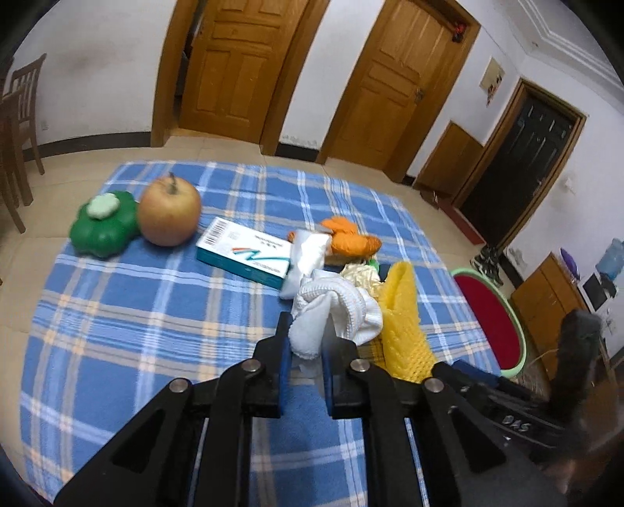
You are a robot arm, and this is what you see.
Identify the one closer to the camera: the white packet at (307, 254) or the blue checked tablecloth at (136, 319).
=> The blue checked tablecloth
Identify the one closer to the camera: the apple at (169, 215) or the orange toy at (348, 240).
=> The apple
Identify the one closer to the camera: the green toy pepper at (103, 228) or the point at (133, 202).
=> The green toy pepper at (103, 228)
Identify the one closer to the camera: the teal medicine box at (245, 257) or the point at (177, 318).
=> The point at (177, 318)
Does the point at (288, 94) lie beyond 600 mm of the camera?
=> Yes
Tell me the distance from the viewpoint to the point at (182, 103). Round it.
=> 153 cm
